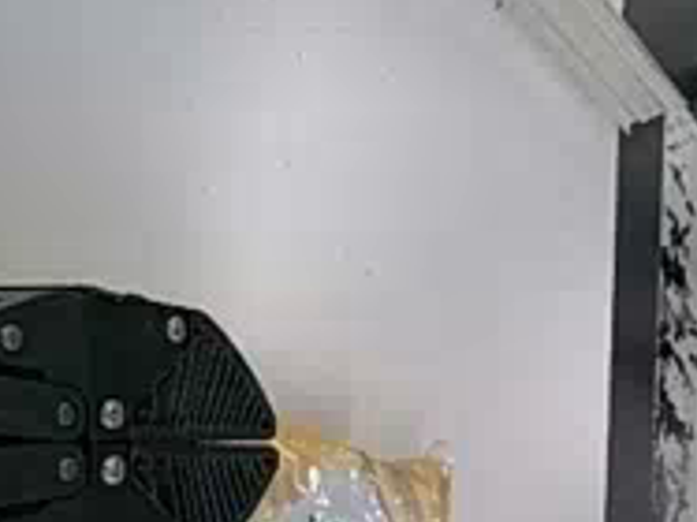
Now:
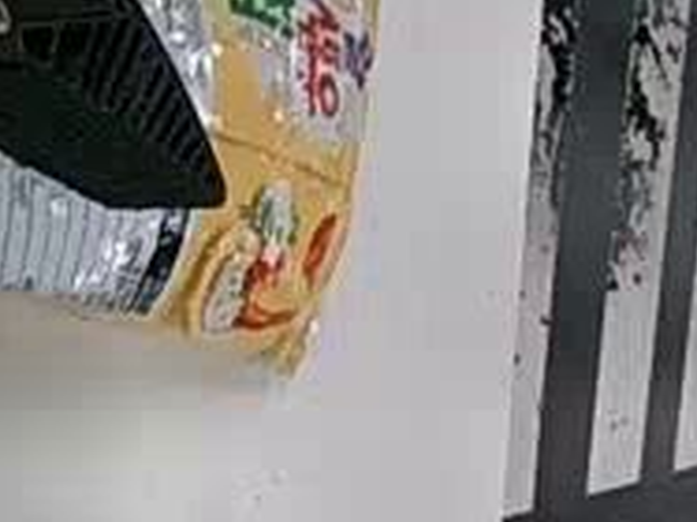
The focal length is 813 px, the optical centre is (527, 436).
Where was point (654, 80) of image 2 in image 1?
[679, 387]
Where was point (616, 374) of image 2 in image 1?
out of view
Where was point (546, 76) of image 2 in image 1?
hidden
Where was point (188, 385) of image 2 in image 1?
out of view
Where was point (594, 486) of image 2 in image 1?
out of view
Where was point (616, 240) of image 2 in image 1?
out of view
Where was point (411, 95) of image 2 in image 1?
out of view
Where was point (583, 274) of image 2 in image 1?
out of view
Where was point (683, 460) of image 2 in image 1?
out of view
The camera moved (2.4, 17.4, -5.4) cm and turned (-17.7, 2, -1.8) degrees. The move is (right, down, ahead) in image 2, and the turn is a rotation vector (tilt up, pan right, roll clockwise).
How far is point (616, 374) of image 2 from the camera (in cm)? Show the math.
In image 1: out of view, so can't triangulate
Estimated depth ≈ 253.4 cm
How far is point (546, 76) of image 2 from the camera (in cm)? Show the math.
In image 1: hidden, so can't triangulate
Estimated depth ≈ 193.8 cm
